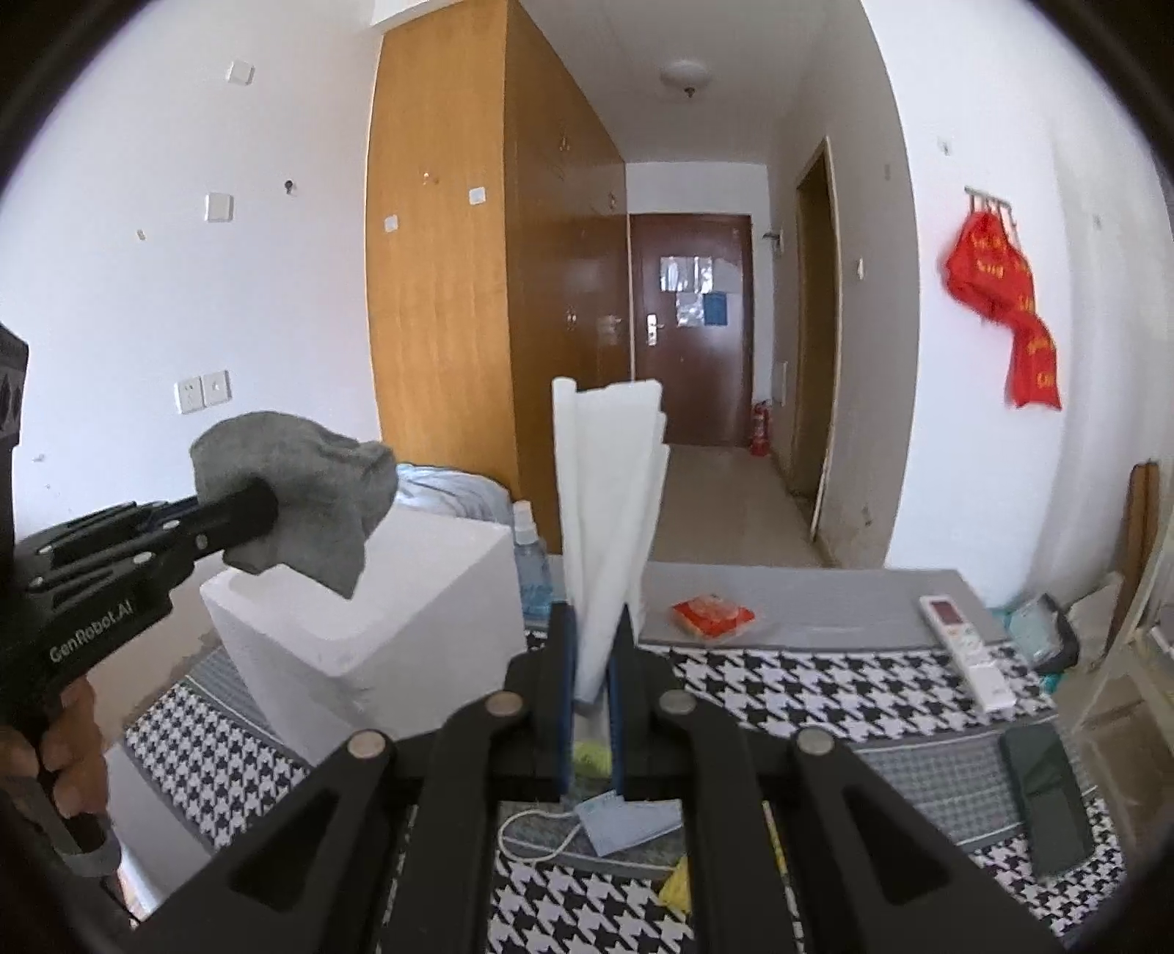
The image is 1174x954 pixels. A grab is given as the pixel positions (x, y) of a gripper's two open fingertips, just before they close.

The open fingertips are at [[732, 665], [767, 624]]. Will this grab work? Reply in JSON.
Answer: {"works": false, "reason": "misses"}

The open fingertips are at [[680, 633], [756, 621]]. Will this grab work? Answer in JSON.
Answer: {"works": true}

